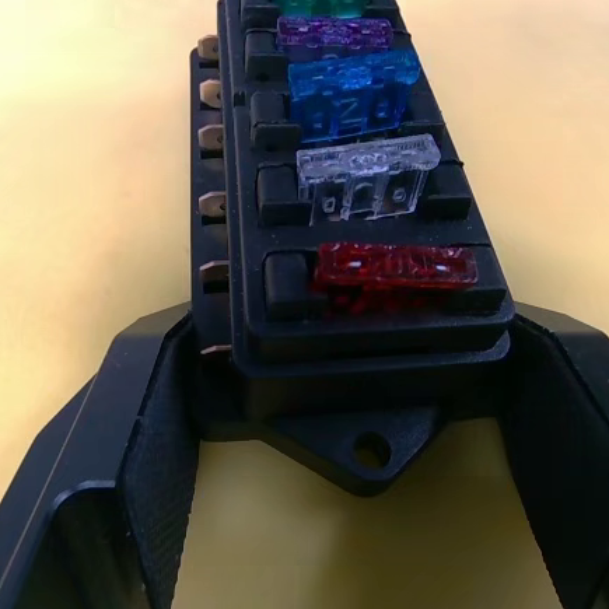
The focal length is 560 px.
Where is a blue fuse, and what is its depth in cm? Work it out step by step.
Pixel: (347, 95)
Edges: (291, 104), (410, 88)
Span in the image = √((410 - 291)² + (104 - 88)²) = 120 px
Real span ≈ 2.1 cm
Distance = focal length × real span / span in the image = 560 × 2.1 / 120 = 9.8 cm
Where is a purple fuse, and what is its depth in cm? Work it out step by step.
Pixel: (308, 39)
Edges: (277, 38), (390, 41)
Span in the image = √((390 - 277)² + (41 - 38)²) = 113 px
Real span ≈ 2.2 cm
Distance = focal length × real span / span in the image = 560 × 2.2 / 113 = 10.9 cm
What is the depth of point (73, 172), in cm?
12.6
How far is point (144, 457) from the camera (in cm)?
6.3
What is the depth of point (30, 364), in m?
0.10
